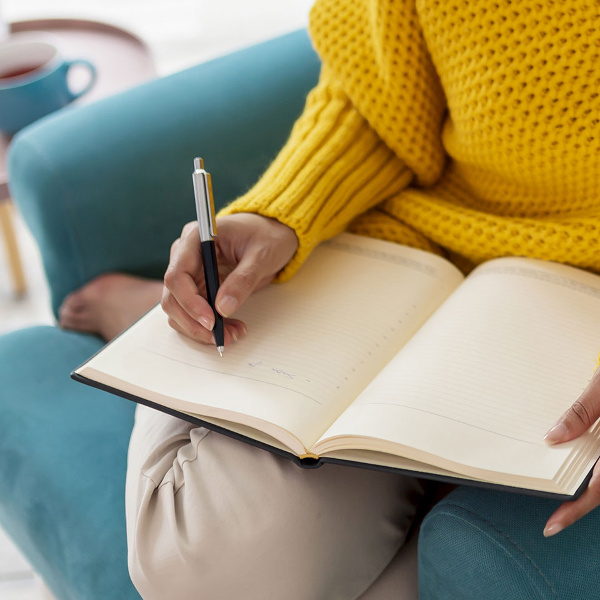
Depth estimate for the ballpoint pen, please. Its depth is about 70.8 centimeters.
